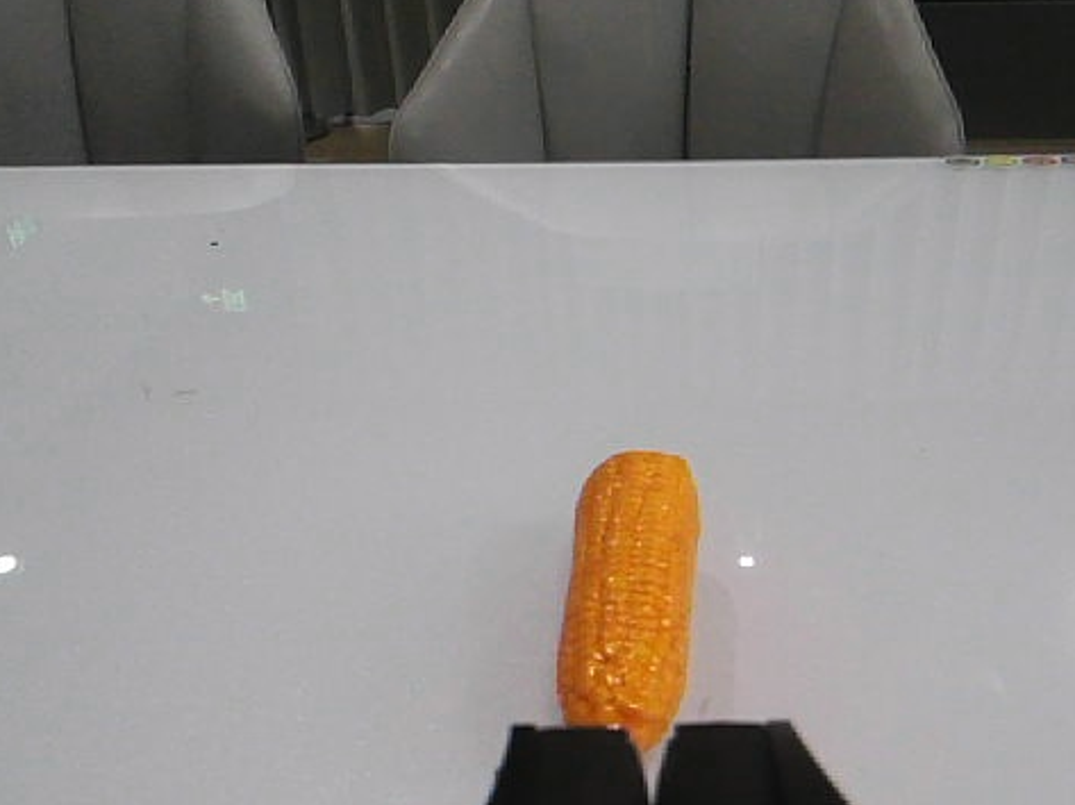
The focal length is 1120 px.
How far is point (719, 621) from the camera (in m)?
0.387
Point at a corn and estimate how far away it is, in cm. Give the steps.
Pixel: (635, 530)
Edges: (568, 592), (690, 603)
Size in the image = √((690 - 568)² + (603 - 592)²) = 122 px
Real size ≈ 3.8 cm
Depth = focal length · real size / size in the image = 1120 · 3.8 / 122 = 34.9 cm
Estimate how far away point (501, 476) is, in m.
0.474
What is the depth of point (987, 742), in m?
0.336
